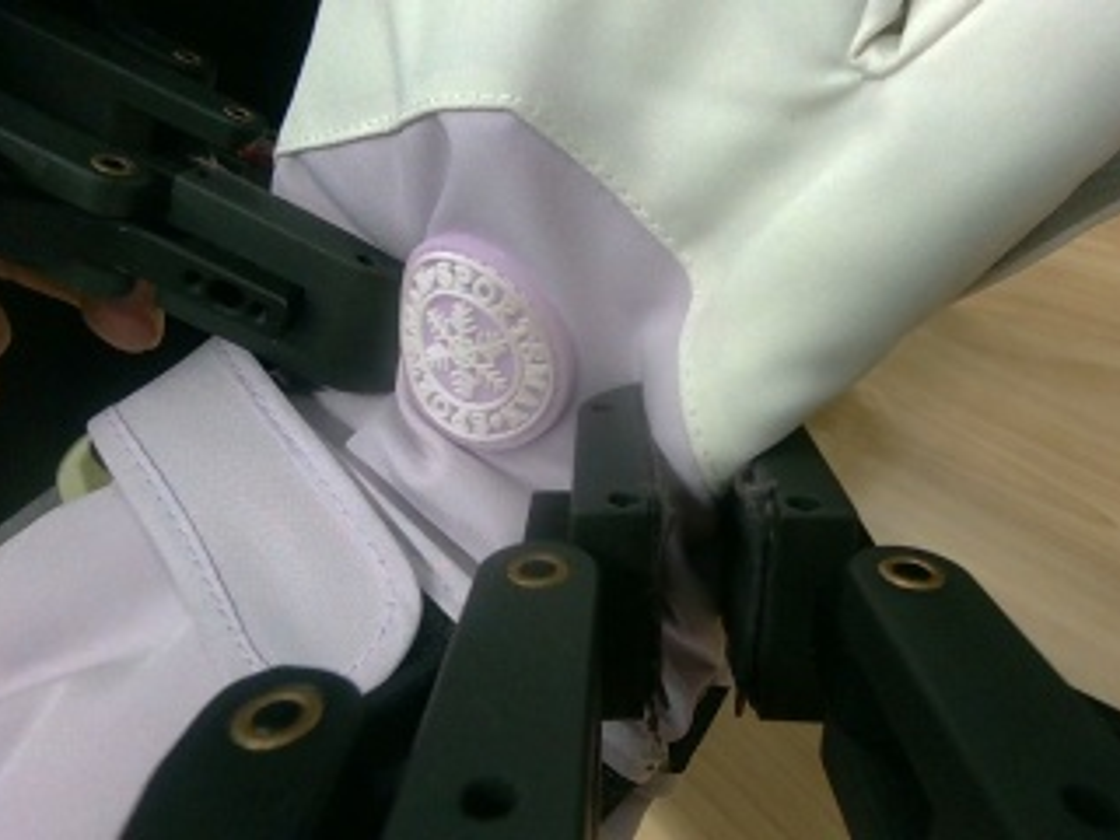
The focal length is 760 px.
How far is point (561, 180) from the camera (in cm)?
9.0
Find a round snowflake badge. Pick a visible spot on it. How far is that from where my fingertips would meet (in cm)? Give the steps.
Where the fingertips would meet: at (663, 477), depth ≈ 11.2 cm
Round snowflake badge: at (484, 358), depth ≈ 10.0 cm
Ahead = object depth - fingertip depth = 10.0 - 11.2 = -1.2 cm
Right of the fingertips ≈ -2.4 cm
Down from the fingertips ≈ -1.6 cm
Distance = sqrt(ahead^2 + right^2 + down^2) = sqrt((-1.2)^2 + (-2.4)^2 + (-1.6)^2) = 3.1 cm
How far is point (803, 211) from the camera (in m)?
0.076
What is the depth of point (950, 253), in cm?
7.3
